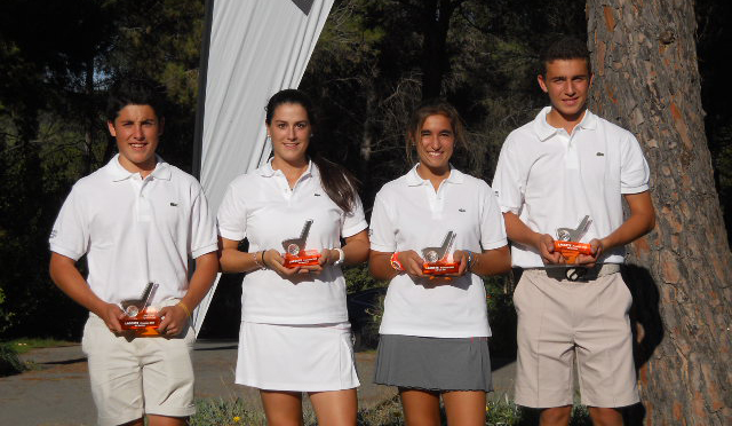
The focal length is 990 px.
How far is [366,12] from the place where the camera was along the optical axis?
69.8ft

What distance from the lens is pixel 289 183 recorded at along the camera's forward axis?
4.15m

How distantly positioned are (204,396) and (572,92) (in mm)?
6137

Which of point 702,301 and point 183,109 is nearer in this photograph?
point 702,301

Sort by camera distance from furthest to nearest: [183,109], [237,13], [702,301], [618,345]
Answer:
[183,109], [237,13], [702,301], [618,345]

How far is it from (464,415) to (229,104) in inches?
106

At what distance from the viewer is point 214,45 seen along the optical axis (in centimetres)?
599

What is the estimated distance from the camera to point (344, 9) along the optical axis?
21375 millimetres

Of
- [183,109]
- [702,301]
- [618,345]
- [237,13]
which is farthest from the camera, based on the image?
[183,109]

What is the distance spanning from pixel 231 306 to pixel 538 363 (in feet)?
77.0

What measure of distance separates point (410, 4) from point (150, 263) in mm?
15942

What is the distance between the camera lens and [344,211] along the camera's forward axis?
13.7 ft

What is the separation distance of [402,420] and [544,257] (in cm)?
310

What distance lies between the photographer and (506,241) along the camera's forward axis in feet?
13.8

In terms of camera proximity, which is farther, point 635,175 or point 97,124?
point 97,124

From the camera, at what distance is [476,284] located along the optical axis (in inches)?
162

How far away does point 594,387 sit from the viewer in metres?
4.02

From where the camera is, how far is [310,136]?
13.9 feet

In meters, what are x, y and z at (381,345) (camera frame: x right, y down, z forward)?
(0.07, 0.56, 4.21)

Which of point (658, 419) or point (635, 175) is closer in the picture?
point (635, 175)

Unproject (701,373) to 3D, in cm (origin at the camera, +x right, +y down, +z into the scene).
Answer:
(170, 81, 500)

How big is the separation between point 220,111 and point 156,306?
2.33 meters

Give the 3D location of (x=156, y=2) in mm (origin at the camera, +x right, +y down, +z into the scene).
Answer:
(-4530, -4530, 21312)
